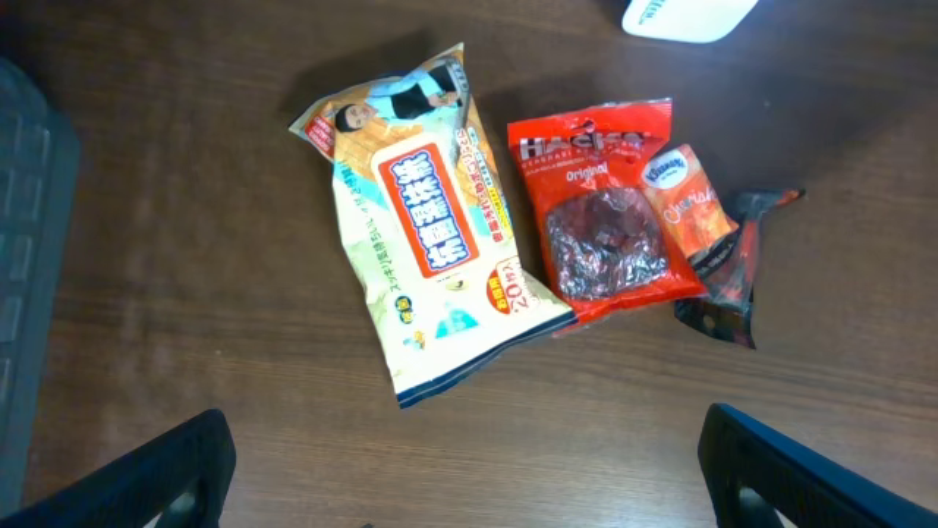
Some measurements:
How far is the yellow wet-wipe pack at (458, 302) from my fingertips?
23 cm
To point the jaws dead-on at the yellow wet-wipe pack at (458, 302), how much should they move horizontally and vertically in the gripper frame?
left by 1 cm, then down by 10 cm
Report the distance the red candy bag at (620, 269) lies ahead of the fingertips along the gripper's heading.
22 cm
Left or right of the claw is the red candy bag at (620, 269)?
right
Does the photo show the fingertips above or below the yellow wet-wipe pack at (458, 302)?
below
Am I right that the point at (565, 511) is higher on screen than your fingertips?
no
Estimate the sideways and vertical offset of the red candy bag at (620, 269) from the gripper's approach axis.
right by 10 cm, then down by 7 cm
